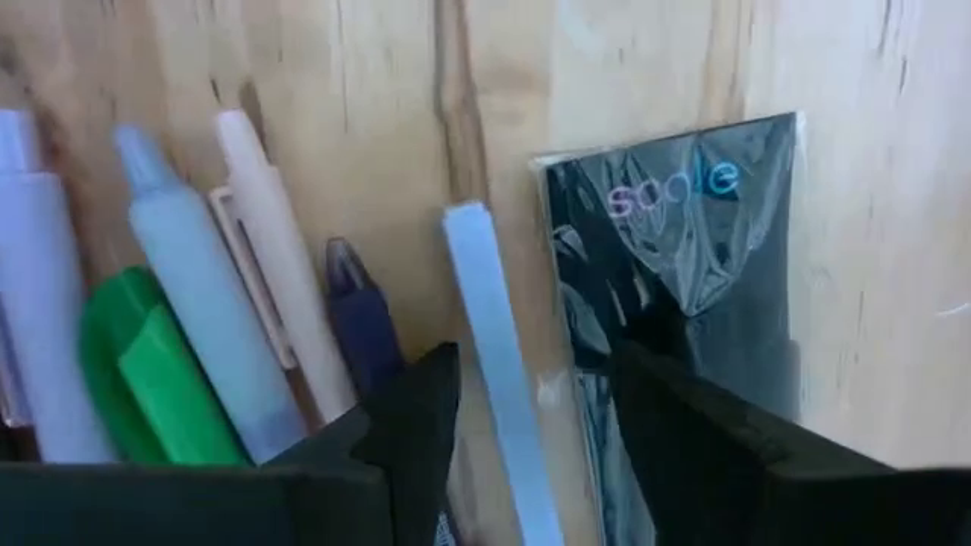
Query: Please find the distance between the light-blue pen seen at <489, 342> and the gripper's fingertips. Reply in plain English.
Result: About 1.2cm from the light-blue pen seen at <489, 342>.
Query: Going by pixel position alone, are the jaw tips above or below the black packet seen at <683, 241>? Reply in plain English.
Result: In the image, the jaw tips are below the black packet seen at <683, 241>.
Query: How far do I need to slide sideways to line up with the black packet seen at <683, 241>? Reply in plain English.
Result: For the black packet seen at <683, 241>: 3.3cm right.
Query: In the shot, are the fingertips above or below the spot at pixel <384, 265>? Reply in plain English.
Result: In the shot, the fingertips are below the spot at pixel <384, 265>.
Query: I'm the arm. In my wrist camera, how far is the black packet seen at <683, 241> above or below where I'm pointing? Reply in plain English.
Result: Go 2.4cm up.
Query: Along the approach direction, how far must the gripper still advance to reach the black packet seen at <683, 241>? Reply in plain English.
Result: 0.8cm from the fingertips.
